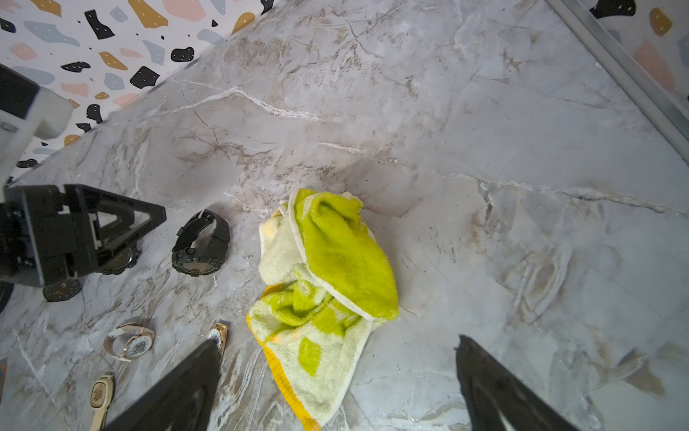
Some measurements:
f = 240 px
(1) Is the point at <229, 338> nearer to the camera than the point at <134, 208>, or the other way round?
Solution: the point at <134, 208>
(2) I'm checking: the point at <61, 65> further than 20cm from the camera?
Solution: yes
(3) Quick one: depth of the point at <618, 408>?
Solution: around 17.9cm
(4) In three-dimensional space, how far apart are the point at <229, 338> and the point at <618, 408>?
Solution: around 36.2cm
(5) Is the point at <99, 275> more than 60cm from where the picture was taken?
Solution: no
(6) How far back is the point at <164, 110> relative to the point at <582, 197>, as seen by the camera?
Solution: around 24.2cm
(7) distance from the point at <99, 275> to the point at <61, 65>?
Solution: around 37.4cm
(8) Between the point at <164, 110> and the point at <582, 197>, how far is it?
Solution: around 62.6cm
